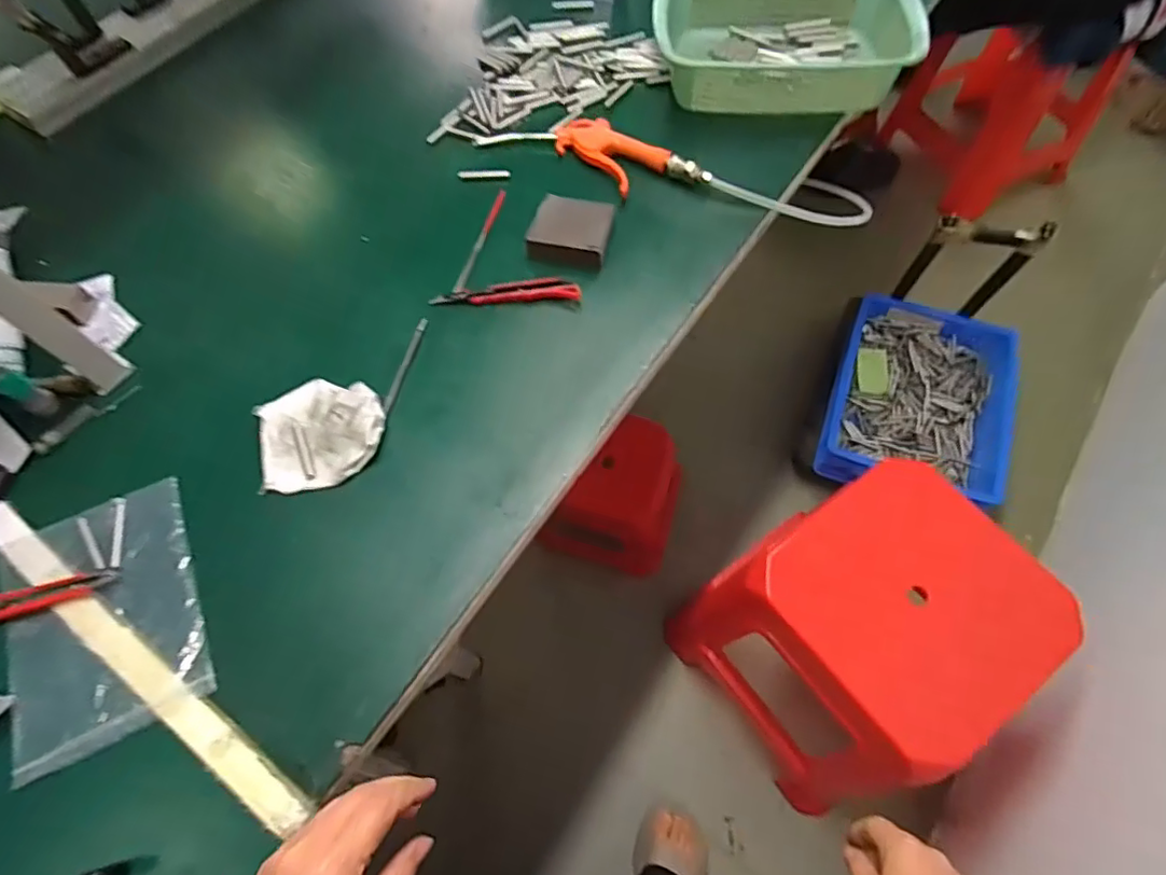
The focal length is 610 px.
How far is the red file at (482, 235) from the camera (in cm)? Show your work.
Edge pixels: (505, 191), (457, 294)
Real span across the view ≈ 12.6 cm
Apparent span = √((505 - 457)² + (294 - 191)²) = 114 px
Distance from the camera = focal length × real span / apparent span = 610 × 12.6 / 114 = 67.4 cm
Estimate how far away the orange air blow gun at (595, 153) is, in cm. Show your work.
Edge pixels: (476, 139), (705, 179)
Real span across the view ≈ 27.3 cm
Apparent span = √((705 - 476)² + (179 - 139)²) = 232 px
Distance from the camera = focal length × real span / apparent span = 610 × 27.3 / 232 = 71.8 cm
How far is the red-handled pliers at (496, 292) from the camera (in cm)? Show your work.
Edge pixels: (431, 299), (581, 296)
Real span across the view ≈ 15.4 cm
Apparent span = √((581 - 431)² + (299 - 296)²) = 150 px
Distance from the camera = focal length × real span / apparent span = 610 × 15.4 / 150 = 62.6 cm
